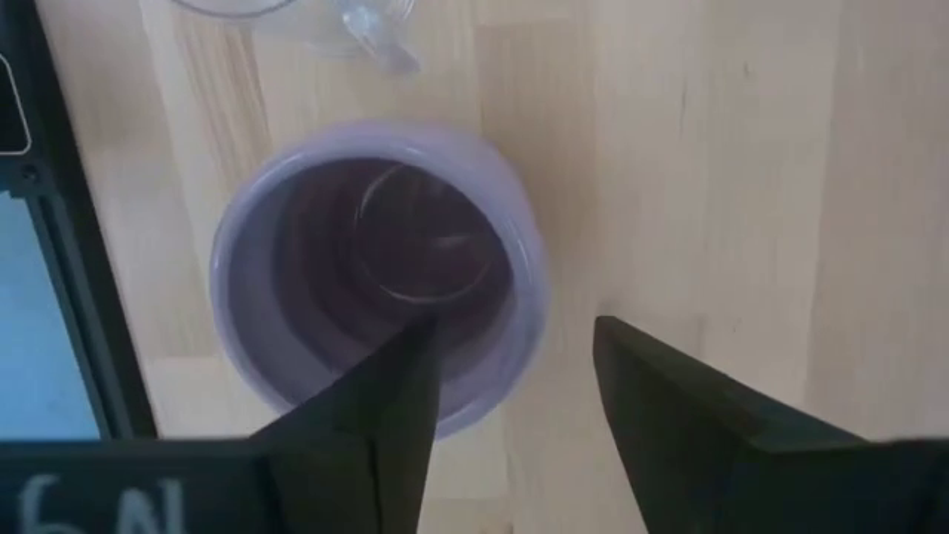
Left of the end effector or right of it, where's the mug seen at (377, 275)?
left
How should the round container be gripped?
Gently, by its rim or sides
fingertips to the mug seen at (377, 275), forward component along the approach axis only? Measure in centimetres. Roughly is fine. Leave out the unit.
10
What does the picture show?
It shows a gripper's view of an empty-looking purplish cup on a pale wooden table.
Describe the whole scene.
A purplish, round, open container sits on a light wooden surface, seen from above between two dark gripper fingers. A clear, transparent object is partly visible at the top. On the left is the edge of a black-framed object with a light blue area.
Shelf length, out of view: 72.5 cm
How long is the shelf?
72.5 cm
